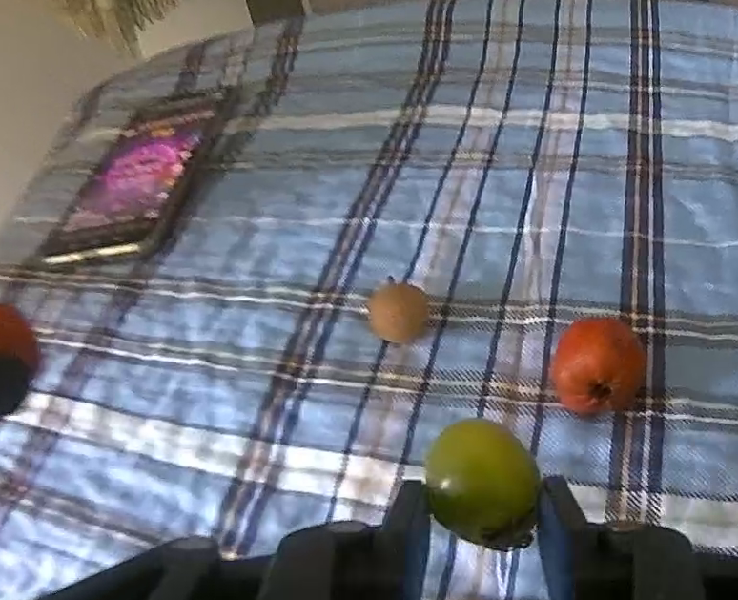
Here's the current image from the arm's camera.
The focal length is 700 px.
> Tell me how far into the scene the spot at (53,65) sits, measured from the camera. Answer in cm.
Close to 57.6 cm.
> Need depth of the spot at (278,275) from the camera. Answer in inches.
It's about 12.6 in away.
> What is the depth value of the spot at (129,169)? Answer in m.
Depth: 0.417 m.
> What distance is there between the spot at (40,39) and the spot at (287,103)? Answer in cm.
About 29.0 cm, straight-line.
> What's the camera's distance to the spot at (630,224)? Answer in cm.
Approximately 28.9 cm.
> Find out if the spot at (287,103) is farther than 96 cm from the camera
nope
